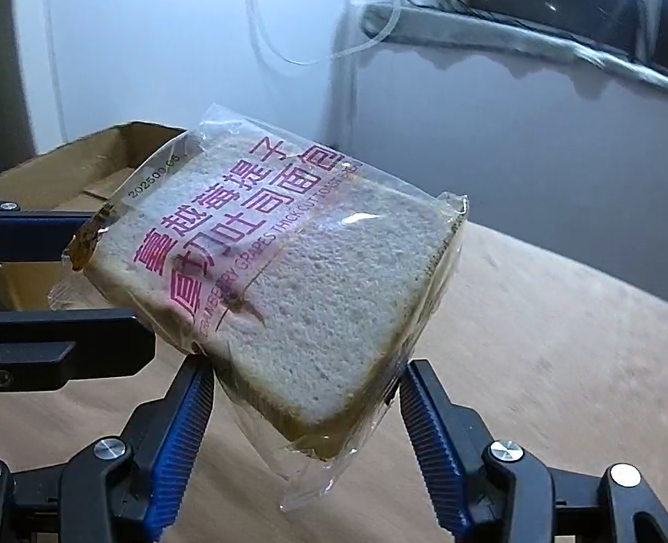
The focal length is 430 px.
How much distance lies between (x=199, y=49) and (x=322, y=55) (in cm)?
32.2

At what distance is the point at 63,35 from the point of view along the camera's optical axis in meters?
0.34

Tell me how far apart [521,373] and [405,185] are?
0.697 ft

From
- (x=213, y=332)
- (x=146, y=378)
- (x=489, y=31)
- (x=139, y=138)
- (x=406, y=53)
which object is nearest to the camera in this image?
(x=213, y=332)

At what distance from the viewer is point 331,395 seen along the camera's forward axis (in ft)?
0.30

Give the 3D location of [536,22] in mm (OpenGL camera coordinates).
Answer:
(720, 847, -1189)

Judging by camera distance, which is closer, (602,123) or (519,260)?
(519,260)

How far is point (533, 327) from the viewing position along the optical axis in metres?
0.31

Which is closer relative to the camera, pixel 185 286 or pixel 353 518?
pixel 185 286

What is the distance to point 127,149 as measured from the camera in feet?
1.53

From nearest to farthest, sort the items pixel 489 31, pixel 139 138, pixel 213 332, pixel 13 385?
pixel 13 385 → pixel 213 332 → pixel 139 138 → pixel 489 31

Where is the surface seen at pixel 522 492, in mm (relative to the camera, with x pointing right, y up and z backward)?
(34, -40, -65)

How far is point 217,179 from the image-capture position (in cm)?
12.1

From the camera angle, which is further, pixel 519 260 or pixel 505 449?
pixel 519 260

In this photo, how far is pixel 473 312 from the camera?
0.32 m

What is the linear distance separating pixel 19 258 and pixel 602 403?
0.34 metres

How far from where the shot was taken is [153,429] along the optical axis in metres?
0.08

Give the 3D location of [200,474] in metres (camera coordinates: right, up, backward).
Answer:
(-0.067, -0.106, -0.198)

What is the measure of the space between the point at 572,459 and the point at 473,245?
0.23 metres

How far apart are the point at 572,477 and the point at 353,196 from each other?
0.291 feet

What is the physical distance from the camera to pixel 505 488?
0.226 ft

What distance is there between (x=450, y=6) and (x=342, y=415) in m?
1.35

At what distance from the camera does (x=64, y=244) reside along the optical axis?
128 mm
